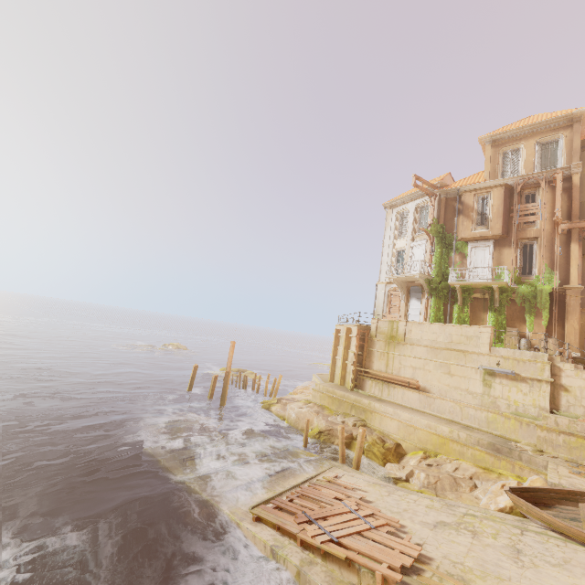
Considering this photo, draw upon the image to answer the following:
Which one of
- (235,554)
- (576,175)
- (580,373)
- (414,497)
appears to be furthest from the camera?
(576,175)

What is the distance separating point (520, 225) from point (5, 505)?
105 ft

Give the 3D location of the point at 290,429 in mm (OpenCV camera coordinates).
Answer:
(-162, 9694, 20750)

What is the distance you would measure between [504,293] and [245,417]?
21887 millimetres

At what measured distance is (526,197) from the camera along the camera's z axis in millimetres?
21812

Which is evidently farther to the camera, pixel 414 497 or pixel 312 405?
pixel 312 405

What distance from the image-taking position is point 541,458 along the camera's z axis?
12570mm

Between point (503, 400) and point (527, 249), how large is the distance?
39.3ft

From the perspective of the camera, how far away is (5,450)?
1429cm

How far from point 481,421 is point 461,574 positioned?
10.2 meters

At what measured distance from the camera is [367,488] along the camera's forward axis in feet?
41.5

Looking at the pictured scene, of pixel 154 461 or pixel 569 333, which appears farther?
pixel 569 333

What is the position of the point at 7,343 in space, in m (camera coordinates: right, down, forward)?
(-41.49, 7.39, 42.62)

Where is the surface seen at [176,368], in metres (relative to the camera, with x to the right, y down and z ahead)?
(-16.43, 10.85, 41.56)

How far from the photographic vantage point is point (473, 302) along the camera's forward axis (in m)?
22.4

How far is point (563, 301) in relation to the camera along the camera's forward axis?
19047 mm

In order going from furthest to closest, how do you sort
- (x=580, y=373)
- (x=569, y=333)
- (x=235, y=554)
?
1. (x=569, y=333)
2. (x=580, y=373)
3. (x=235, y=554)

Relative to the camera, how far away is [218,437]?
17625 millimetres

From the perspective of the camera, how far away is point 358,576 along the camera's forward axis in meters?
7.67

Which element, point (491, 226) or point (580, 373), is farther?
point (491, 226)

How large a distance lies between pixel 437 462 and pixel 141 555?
13282 millimetres

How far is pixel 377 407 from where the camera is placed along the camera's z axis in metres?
18.9

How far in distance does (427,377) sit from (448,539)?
10725 mm
